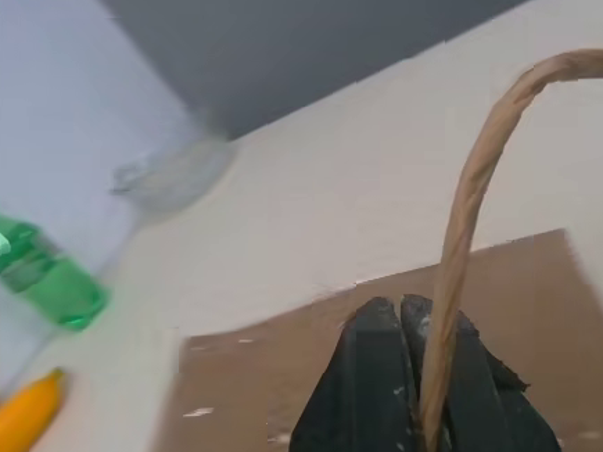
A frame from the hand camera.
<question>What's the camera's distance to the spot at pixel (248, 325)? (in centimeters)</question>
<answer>38.3</answer>
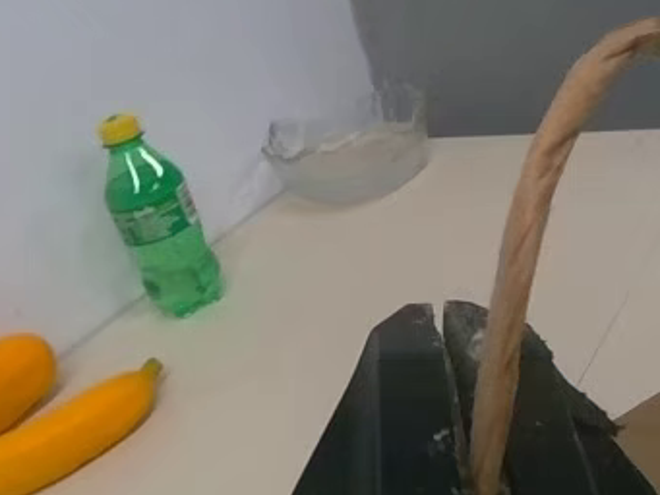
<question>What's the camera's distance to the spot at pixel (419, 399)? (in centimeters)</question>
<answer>6.8</answer>
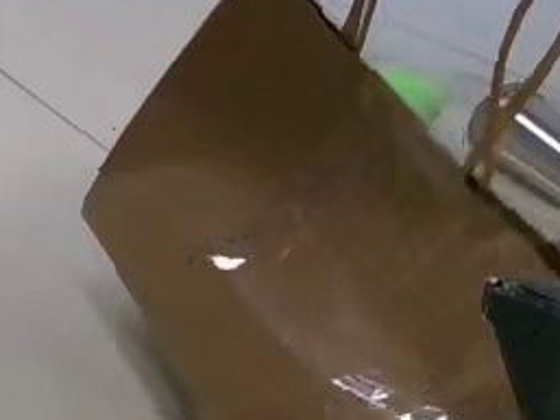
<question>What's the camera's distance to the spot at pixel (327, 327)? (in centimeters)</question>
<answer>29.4</answer>
